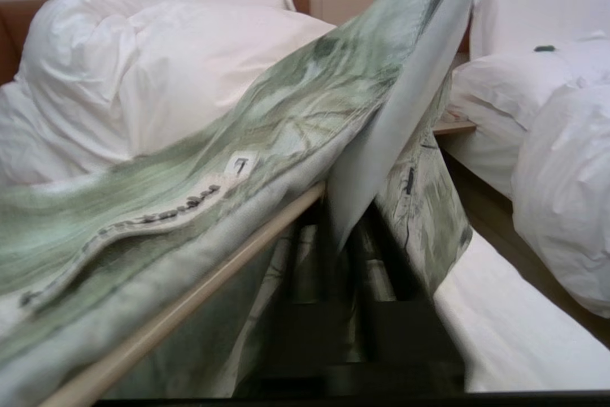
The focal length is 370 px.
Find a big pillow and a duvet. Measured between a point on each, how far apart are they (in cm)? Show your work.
Big pillow: pixel (139, 68), depth ≈ 73.2 cm
Duvet: pixel (588, 173), depth ≈ 82.2 cm
Gap across the image ≈ 99.2 cm
Depth gap = 82.2 - 73.2 = 9.0 cm
Straight-line distance = sqrt(gap across the image^2 + depth gap^2) = sqrt(99.2^2 + 9.0^2) = 99.6 cm
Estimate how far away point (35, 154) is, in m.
0.787
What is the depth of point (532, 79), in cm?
109.2
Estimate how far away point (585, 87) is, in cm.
96.7
